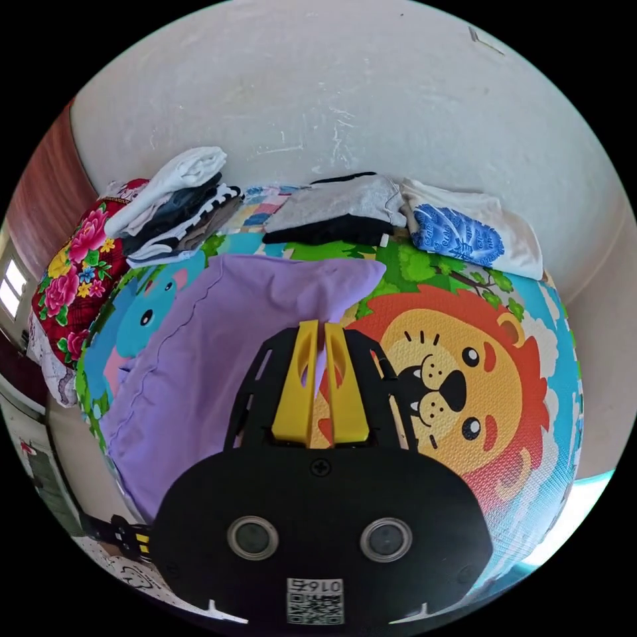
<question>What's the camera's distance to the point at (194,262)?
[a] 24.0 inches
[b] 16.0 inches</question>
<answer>b</answer>
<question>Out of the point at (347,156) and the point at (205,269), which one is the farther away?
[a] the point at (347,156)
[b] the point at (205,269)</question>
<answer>a</answer>
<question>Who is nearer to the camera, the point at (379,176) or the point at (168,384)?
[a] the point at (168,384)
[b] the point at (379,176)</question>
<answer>a</answer>
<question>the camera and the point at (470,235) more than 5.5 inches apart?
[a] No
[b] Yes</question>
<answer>b</answer>
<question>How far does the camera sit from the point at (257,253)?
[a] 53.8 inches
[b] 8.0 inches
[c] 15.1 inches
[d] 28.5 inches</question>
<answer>c</answer>
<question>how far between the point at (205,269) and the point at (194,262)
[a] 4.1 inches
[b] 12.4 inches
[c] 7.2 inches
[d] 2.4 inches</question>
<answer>a</answer>
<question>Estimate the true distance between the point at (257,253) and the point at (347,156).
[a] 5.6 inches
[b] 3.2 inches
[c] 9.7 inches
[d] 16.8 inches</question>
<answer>d</answer>
